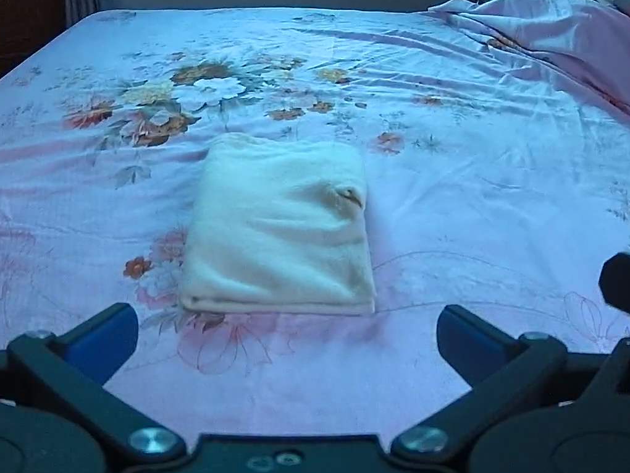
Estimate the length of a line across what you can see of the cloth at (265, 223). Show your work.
Physical size: about 17.7 cm
Edges: (190, 222), (365, 225)
Size in the image = sqrt((365 - 190)^2 + (225 - 222)^2) = 175 px
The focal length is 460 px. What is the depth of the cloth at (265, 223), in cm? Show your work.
Depth = focal length * physical size / size in the image = 460 * 17.7 / 175 = 46.5 cm
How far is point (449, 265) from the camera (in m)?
0.466
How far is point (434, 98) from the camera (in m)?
0.807
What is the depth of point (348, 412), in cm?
32.9
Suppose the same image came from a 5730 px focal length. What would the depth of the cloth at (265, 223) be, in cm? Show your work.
Depth = focal length * physical size / size in the image = 5730 * 17.7 / 175 = 579.5 cm
